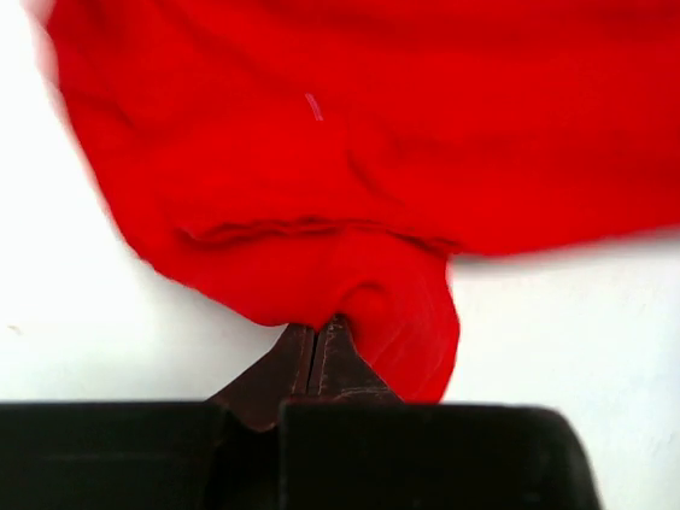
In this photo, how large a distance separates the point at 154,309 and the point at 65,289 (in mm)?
60

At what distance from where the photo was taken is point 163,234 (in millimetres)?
319

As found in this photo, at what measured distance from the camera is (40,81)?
12.52 inches

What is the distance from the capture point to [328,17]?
334mm

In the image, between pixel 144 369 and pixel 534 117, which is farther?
pixel 534 117

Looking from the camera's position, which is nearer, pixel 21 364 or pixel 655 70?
pixel 21 364

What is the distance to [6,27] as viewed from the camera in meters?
0.315

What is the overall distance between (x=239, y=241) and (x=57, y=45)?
17.8cm

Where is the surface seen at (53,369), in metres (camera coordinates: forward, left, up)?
(0.318, 0.196, -0.078)

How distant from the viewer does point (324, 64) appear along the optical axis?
1.114ft

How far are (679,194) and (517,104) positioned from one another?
15.1 cm

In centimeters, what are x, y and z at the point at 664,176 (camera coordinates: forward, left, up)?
(37.2, -25.6, 6.2)

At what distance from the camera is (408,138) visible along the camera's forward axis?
351 millimetres

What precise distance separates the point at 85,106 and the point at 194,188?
0.094 m

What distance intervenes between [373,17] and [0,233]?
29.4 centimetres

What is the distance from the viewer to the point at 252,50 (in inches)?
12.84

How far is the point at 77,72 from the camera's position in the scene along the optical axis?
31.8cm

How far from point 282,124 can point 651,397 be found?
14.85 inches

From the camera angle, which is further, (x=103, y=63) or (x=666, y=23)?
(x=666, y=23)

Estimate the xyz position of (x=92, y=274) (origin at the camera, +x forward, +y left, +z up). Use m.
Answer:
(0.323, 0.170, -0.013)

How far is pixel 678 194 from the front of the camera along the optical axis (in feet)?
1.231
